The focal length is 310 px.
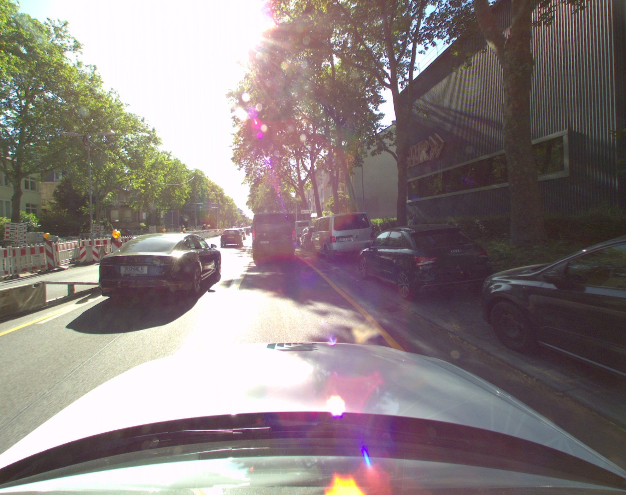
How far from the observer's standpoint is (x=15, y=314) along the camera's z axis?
517 cm

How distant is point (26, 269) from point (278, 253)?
937 cm

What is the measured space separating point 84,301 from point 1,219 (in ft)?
114

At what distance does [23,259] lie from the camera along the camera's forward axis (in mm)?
10115

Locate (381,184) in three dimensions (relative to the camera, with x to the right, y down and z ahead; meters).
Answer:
(10.20, -9.56, 46.78)

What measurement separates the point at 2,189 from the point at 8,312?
132ft

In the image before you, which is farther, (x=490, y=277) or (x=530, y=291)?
(x=490, y=277)

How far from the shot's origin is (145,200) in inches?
2053

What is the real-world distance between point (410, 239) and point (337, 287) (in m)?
2.28

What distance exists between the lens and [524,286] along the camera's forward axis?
11.9ft

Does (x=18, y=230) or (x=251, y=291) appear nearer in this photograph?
(x=251, y=291)

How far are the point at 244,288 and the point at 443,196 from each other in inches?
722

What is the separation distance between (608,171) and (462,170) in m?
8.19

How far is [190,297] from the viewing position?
6.37 m

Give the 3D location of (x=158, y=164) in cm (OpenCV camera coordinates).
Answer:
(-2101, -1102, 3905)

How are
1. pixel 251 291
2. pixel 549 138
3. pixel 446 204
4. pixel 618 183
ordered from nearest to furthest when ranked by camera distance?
pixel 251 291 < pixel 618 183 < pixel 549 138 < pixel 446 204

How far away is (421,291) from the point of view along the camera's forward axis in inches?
271

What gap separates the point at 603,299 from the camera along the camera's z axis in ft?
9.30

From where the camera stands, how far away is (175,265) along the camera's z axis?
232 inches

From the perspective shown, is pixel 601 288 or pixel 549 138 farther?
pixel 549 138

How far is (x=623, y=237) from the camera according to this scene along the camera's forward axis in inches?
111

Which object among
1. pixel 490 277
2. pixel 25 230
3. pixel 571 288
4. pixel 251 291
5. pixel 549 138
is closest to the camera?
pixel 571 288

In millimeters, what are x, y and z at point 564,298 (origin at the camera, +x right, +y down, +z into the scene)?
(2360, 467, 3156)
